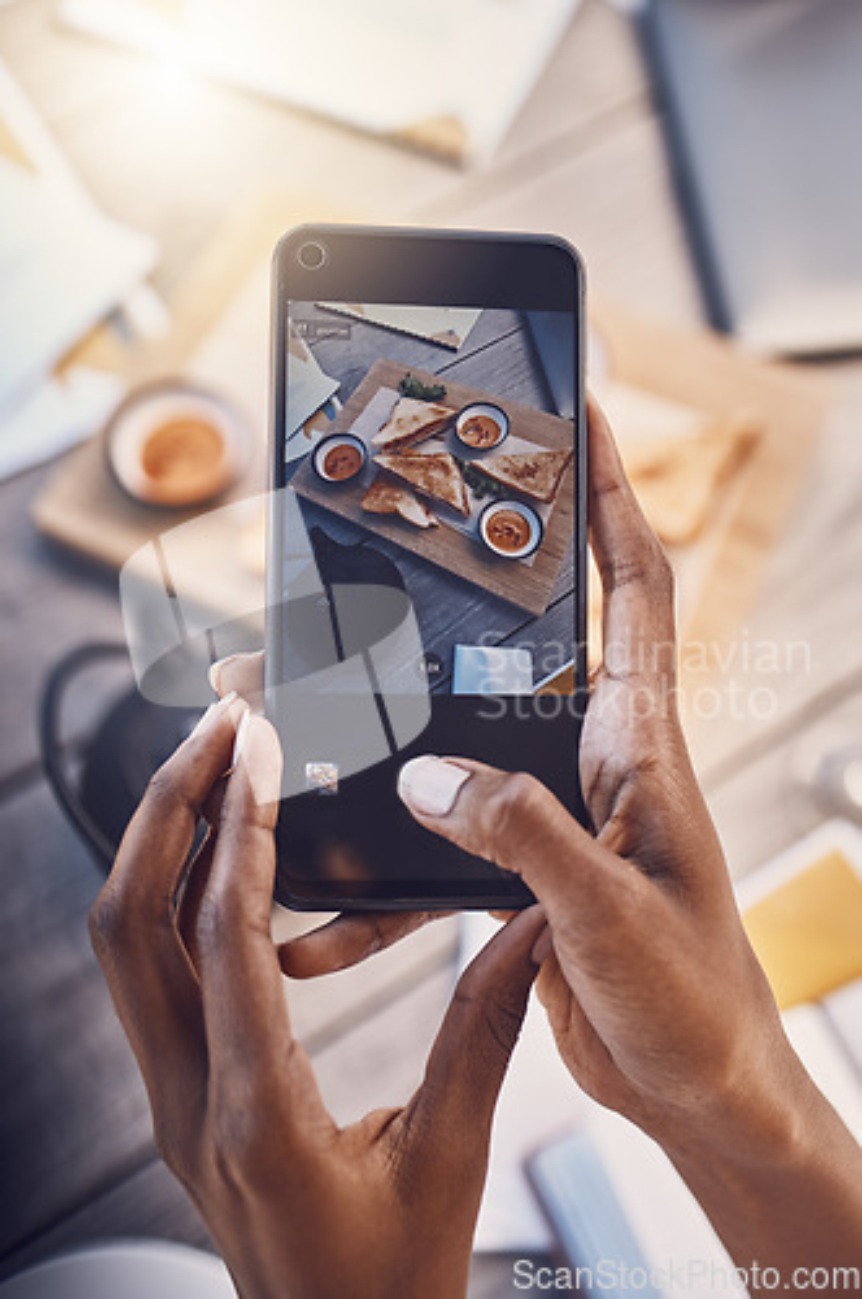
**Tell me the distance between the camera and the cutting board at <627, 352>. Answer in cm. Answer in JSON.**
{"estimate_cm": 49.9}

